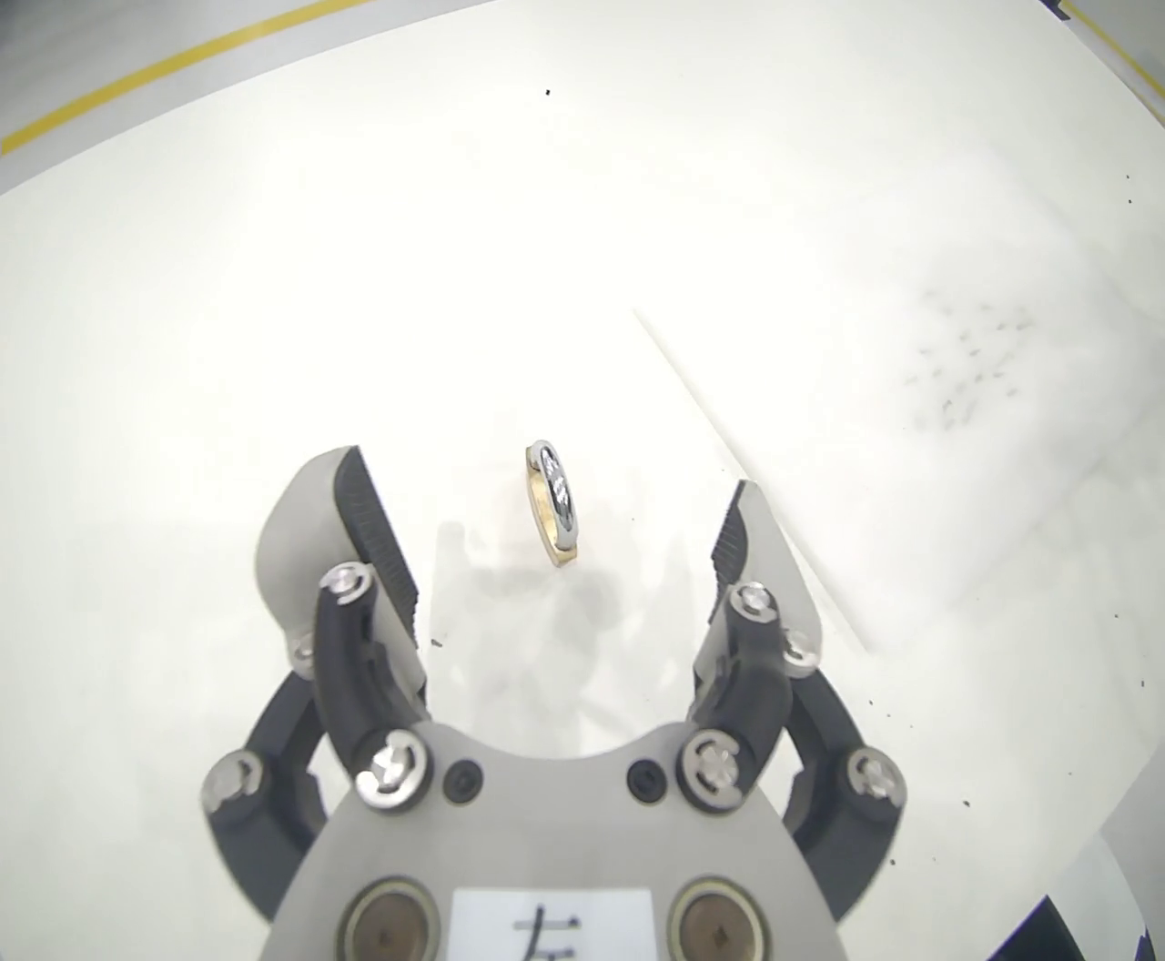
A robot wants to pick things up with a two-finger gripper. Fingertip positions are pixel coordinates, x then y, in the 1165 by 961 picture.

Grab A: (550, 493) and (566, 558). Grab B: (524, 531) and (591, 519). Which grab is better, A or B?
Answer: B

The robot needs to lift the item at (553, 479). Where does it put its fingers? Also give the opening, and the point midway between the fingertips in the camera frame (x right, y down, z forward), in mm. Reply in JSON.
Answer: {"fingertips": [[512, 520], [592, 491]], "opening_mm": 31, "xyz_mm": [-5, 9, 159]}

